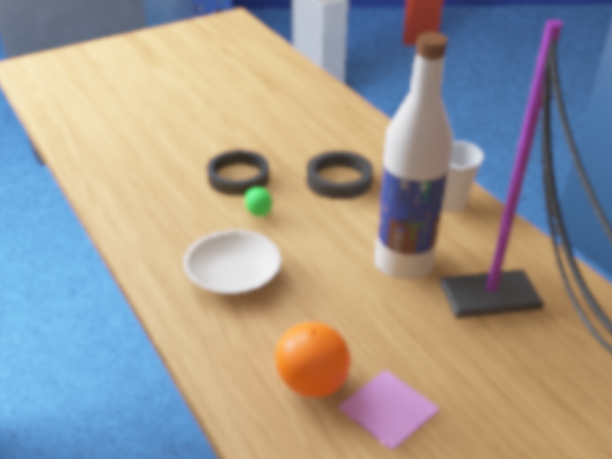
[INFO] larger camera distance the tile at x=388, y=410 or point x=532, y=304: point x=532, y=304
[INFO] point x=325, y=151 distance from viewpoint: 45.4 inches
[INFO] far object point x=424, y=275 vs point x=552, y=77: point x=424, y=275
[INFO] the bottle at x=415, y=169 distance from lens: 33.6 inches
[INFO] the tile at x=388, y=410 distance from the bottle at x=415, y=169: 10.7 inches
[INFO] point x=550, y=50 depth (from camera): 28.5 inches
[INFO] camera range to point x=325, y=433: 29.8 inches
